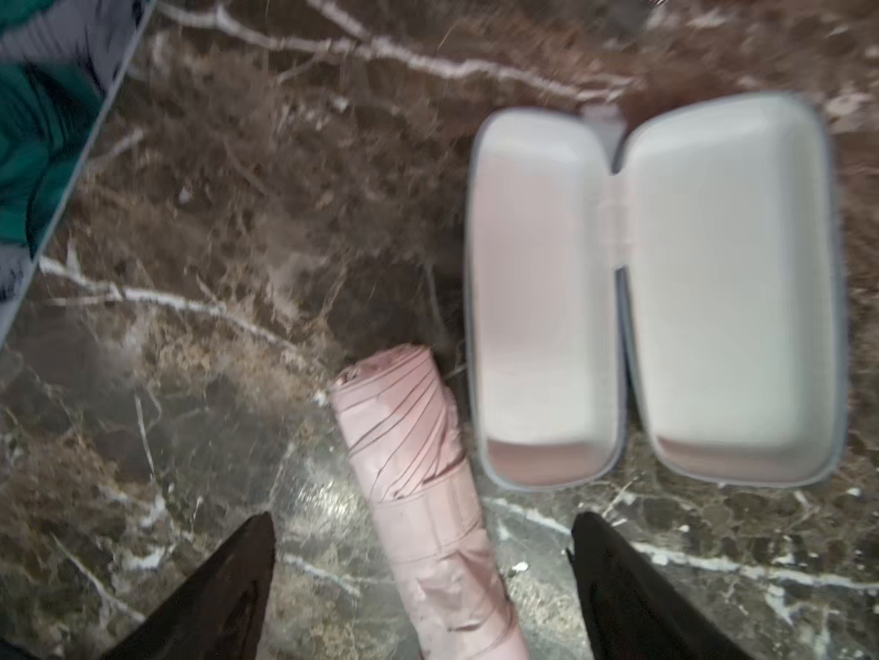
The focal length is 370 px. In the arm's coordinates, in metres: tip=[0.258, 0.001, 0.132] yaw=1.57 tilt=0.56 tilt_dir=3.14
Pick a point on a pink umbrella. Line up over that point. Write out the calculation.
Pink umbrella: at (411, 473)
Going straight down, the gripper lands at: (417, 455)
Offset right in the picture: about -0.003 m
Offset up in the picture: about -0.008 m
Picture right, in the arm's axes = (cos(yaw), sin(yaw)) = (cos(1.57), sin(1.57)) = (0.001, 1.000)
Picture up, in the arm's axes = (-sin(yaw), cos(yaw)) = (-1.000, 0.001)
Move = offset right * picture right + offset up * picture up = -0.003 * (0.001, 1.000) + (-0.008) * (-1.000, 0.001) = (0.008, -0.003) m
Target = tip + move = (0.258, 0.001) + (0.008, -0.003) = (0.266, -0.002) m
Length of the move = sqrt(0.008^2 + (-0.003)^2) = 0.009 m
Lined up before the move (within 0.02 m)? 0.009 < 0.02, so yes
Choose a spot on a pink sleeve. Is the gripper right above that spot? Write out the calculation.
Pink sleeve: at (432, 506)
Going straight down, the gripper lands at: (417, 455)
Offset right in the picture: about 0.006 m
Offset up in the picture: about -0.021 m
Picture right, in the arm's axes = (cos(yaw), sin(yaw)) = (cos(1.57), sin(1.57)) = (0.001, 1.000)
Picture up, in the arm's axes = (-sin(yaw), cos(yaw)) = (-1.000, 0.001)
Move = offset right * picture right + offset up * picture up = 0.006 * (0.001, 1.000) + (-0.021) * (-1.000, 0.001) = (0.021, 0.006) m
Target = tip + move = (0.258, 0.001) + (0.021, 0.006) = (0.279, 0.007) m
Length of the move = sqrt(0.021^2 + 0.006^2) = 0.022 m
Lined up (within 0.02 m)? 0.022 >= 0.02, so no
